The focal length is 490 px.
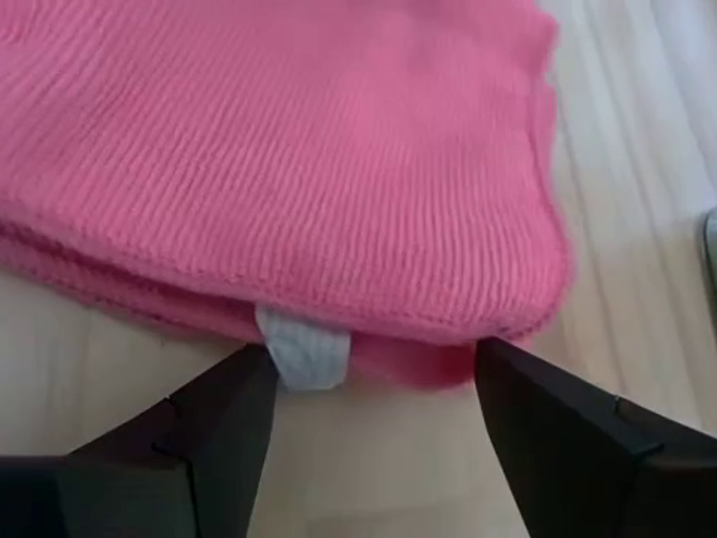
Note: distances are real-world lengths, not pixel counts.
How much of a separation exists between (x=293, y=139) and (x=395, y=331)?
0.051 meters

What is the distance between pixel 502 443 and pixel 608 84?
0.192m

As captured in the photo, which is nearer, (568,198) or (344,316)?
(344,316)

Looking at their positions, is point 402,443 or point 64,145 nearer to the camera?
point 64,145

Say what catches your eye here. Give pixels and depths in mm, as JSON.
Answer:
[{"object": "small white label", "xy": [302, 353], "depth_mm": 102}]

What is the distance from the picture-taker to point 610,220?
191 millimetres

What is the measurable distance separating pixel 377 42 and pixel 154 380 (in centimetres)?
11.1

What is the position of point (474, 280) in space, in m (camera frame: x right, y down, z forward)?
(0.025, 0.002, 0.108)

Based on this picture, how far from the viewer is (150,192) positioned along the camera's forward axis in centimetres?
9.5

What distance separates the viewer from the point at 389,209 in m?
0.114

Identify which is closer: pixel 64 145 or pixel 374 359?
pixel 64 145

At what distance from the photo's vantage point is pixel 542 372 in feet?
0.287

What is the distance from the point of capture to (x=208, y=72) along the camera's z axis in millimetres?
113

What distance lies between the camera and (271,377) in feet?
0.313

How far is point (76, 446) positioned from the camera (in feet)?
0.301

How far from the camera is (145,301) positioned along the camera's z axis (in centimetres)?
10.1

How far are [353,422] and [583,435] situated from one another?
60 millimetres

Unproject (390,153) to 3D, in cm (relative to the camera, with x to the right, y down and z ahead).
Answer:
(0.8, -3.0, 12.5)
